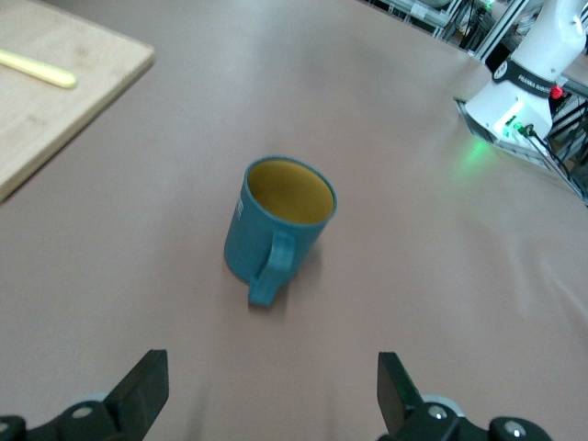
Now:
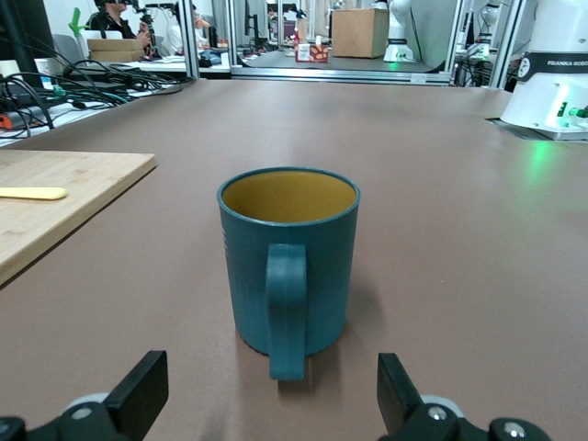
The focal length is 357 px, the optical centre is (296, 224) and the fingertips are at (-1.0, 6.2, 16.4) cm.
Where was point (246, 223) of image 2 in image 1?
[262, 214]
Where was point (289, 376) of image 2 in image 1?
[261, 302]
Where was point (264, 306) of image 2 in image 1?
[256, 260]
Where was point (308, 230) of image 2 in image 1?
[300, 229]
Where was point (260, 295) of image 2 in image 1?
[254, 253]
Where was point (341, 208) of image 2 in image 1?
[322, 214]
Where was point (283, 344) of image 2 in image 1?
[264, 286]
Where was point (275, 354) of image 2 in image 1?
[257, 289]
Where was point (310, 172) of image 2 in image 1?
[307, 169]
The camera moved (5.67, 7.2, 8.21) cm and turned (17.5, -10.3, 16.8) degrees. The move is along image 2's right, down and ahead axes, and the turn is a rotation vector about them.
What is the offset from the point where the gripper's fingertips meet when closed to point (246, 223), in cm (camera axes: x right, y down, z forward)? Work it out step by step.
In image 1: (262, 214)
Lens distortion: small
Corrected for the turn = (262, 214) rotated by (-17.5, 10.3, -16.8) degrees = (341, 326)
Shift in y = 326 - 223 = 103 px
Pixels from centre = 326 - 224 = 102 px
Depth = (focal length × move down - pixels from centre × move ahead) / shift = (357 × 7.2 - 102 × 8.21) / 103 = (2570.4 - 837.42) / 103 = 1732.98 / 103 = 16.8 cm
Right of the camera = (x - centre x) × depth / focal length = (246 - 296) × 16.8 / 357 = -2.4 cm
Down from the camera = (y - centre y) × depth / focal length = (223 - 224) × 16.8 / 357 = 0.0 cm
From the fingertips = (right, down, depth) - fingertips = (-2.4, 0.0, 16.8) - (-1.0, 6.2, 16.4) = (-1.4, -6.2, 0.4) cm
Between the fingers? no
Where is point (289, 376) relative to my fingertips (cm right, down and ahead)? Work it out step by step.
In image 1: (261, 302)
Lens distortion: small
Corrected for the turn = (261, 302) rotated by (-17.5, 10.3, -16.8) degrees = (369, 426)
Shift in x = 369 - 289 = 80 px
Pixels from centre = 369 - 296 = 73 px
Depth = (focal length × move right - pixels from centre × move ahead) / shift = (357 × 5.67 - 73 × 8.21) / 80 = (2024.19 - 599.33) / 80 = 1424.86 / 80 = 17.8 cm
Right of the camera = (x - centre x) × depth / focal length = (289 - 296) × 17.8 / 357 = -0.3 cm
Down from the camera = (y - centre y) × depth / focal length = (376 - 224) × 17.8 / 357 = 7.6 cm
From the fingertips = (right, down, depth) - fingertips = (-0.3, 7.6, 17.8) - (-1.0, 6.2, 16.4) = (0.7, 1.4, 1.4) cm
Between the fingers? maybe
